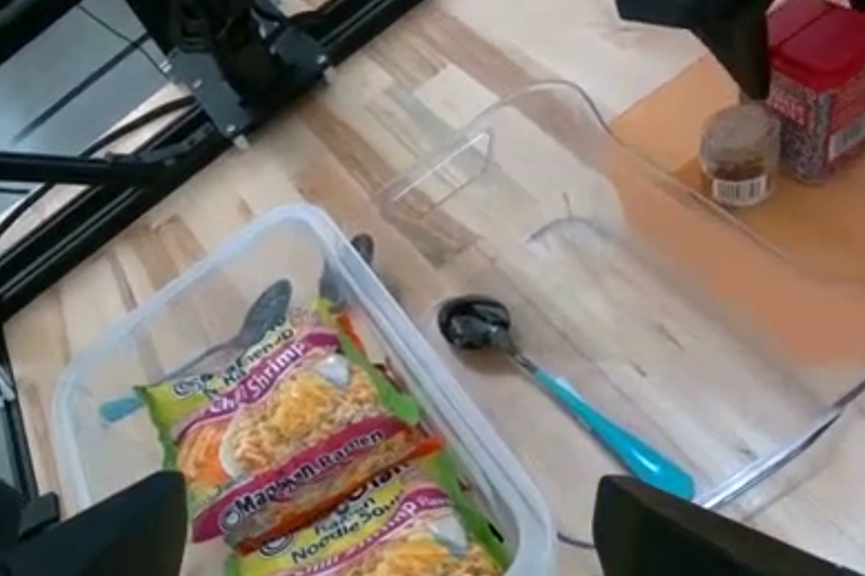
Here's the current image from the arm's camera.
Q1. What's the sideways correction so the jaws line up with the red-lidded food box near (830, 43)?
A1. right by 257 mm

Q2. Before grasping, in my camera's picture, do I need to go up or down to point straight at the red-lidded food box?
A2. up

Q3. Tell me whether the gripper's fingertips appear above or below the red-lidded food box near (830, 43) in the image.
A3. below

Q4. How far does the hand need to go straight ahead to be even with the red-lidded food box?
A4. about 323 mm

